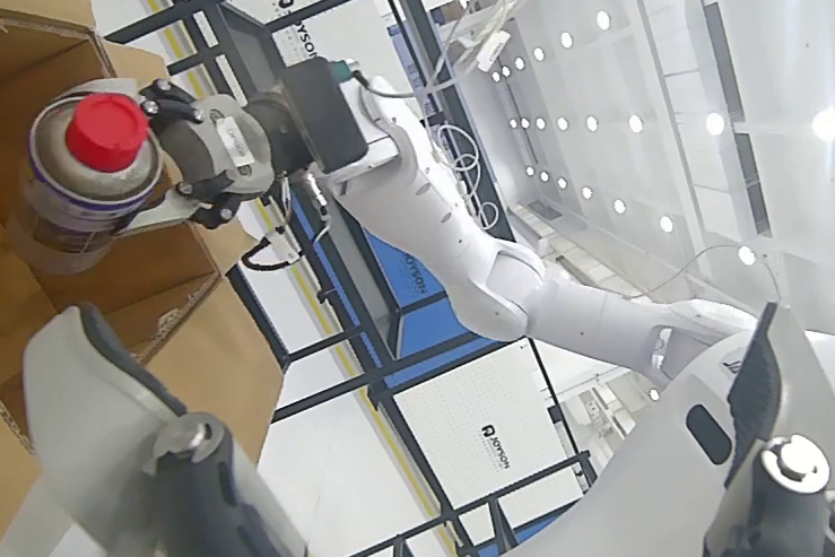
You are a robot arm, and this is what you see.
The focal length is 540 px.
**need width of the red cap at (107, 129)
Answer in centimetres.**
Best guess: 3.8 cm.

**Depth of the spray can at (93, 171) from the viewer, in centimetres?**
Depth: 28.6 cm.

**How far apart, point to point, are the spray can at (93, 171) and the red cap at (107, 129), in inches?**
About 1.0 in, straight-line.

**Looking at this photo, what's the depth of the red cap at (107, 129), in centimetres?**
It's about 28.1 cm away.

